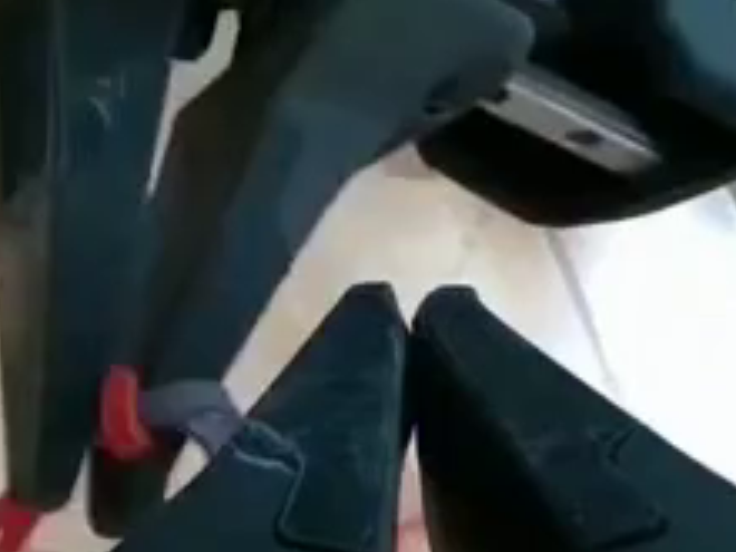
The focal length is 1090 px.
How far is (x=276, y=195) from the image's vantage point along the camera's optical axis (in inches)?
5.30

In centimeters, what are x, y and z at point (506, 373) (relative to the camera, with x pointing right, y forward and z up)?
(1.1, 8.6, -0.7)

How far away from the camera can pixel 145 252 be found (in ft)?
0.416

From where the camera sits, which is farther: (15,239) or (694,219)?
(694,219)

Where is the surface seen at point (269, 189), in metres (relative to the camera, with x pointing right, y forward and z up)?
(-0.012, 0.134, 0.011)

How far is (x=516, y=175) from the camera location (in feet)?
0.676

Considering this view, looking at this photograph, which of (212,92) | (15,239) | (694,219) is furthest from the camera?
(694,219)

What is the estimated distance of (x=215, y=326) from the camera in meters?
0.130

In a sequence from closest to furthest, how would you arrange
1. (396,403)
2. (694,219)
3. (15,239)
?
(396,403), (15,239), (694,219)

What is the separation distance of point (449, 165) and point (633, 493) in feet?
0.458

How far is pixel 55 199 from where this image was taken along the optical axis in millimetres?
122

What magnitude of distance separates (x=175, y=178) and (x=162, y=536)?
0.098 meters

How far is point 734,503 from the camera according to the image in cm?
6.8

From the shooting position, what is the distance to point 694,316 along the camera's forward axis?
1.450 feet

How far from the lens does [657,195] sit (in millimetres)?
192

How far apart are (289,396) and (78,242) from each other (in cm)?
5.2

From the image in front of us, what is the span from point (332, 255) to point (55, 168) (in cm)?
25.7

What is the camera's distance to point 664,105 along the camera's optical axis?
0.180 metres

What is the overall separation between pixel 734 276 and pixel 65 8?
1.306 feet

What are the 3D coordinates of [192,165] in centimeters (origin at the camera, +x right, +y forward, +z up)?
(-2.4, 15.0, 1.5)

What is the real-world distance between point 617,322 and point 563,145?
0.757 ft
